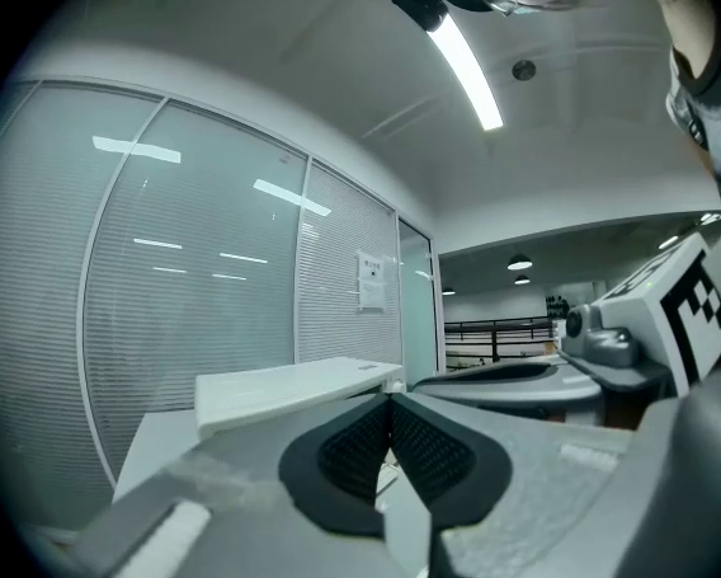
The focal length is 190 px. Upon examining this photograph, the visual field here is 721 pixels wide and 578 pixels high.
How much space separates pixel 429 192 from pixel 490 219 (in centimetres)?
103.0

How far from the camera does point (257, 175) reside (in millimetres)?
1020

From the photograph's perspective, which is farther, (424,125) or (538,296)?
(538,296)

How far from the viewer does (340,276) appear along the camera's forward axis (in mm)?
1361

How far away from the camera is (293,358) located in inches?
40.50

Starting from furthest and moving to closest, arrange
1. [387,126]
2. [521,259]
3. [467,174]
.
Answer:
[521,259] > [467,174] > [387,126]

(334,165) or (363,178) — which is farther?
(363,178)

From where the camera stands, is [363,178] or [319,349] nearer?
[319,349]

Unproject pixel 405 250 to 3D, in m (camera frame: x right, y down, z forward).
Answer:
(0.496, -0.427, 2.064)

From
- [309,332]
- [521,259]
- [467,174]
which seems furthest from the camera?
[521,259]

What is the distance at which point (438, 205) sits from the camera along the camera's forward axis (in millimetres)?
2536

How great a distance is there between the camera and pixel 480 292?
11.121ft

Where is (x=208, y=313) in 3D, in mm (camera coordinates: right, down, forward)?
(-710, 107, 782)

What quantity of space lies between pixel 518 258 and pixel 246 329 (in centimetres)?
382.6

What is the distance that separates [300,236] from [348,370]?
38.30 inches

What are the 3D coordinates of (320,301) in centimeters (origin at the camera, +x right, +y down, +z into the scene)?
(-25.5, 8.1, 121.6)

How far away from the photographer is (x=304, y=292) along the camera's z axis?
3.749ft

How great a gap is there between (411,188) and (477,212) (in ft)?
3.053

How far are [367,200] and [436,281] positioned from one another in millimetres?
1408

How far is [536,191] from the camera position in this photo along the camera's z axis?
1574 mm

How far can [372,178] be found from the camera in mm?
1792

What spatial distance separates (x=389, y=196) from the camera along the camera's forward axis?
1938mm

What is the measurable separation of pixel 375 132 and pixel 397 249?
1.322 metres
